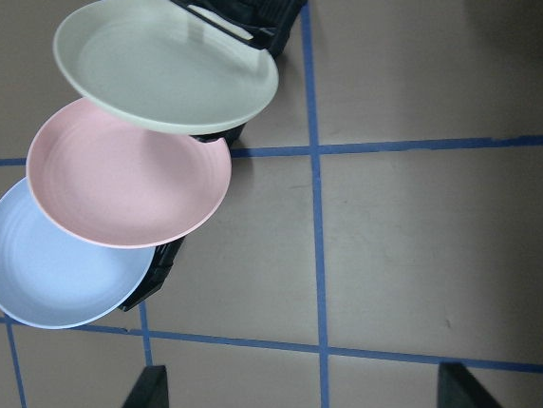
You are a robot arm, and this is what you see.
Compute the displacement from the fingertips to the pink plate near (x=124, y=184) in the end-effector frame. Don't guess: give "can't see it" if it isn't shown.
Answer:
16.2cm left, 5.4cm up, 30.7cm forward
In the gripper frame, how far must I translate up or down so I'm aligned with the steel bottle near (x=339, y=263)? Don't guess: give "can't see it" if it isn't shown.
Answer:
can't see it
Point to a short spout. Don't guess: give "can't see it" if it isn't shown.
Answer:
can't see it
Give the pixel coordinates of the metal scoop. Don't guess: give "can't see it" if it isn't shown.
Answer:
can't see it
